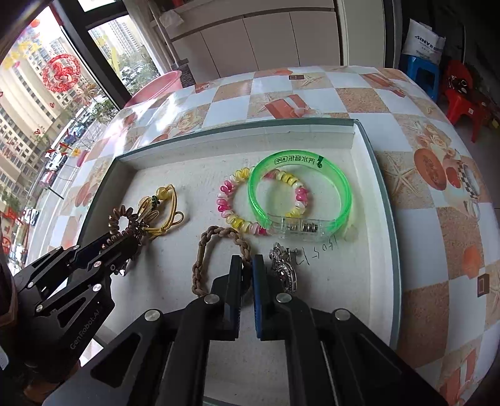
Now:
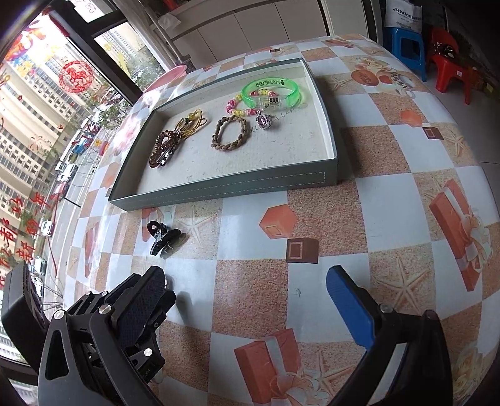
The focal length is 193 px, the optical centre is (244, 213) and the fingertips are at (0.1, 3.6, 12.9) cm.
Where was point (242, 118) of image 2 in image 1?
[244, 241]
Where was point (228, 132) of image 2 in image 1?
[219, 261]
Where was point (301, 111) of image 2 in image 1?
[347, 247]
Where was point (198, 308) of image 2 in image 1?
out of view
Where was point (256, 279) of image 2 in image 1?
out of view
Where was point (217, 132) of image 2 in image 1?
[200, 258]
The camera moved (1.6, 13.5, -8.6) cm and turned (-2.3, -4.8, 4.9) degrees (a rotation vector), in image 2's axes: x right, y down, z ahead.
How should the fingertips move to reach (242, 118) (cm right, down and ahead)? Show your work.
Same point in image 1: (244, 241)
Lens distortion: too large to triangulate
Depth ≈ 21.9 cm
Right of the camera ≈ -0.4 cm
Down from the camera ≈ -11.8 cm
Offset = (right, down, depth) − fingertips = (-0.4, -11.8, 21.9) − (0.1, 3.6, 12.9) = (-0.5, -15.4, 9.0) cm
Is that point where the fingertips would close? no
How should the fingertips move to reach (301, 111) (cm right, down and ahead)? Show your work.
Same point in image 1: (347, 247)
Lens distortion: too large to triangulate
Depth ≈ 20.1 cm
Right of the camera ≈ 6.8 cm
Down from the camera ≈ -12.3 cm
Offset = (right, down, depth) − fingertips = (6.8, -12.3, 20.1) − (0.1, 3.6, 12.9) = (6.7, -15.9, 7.2) cm
Is that point where the fingertips would close? no
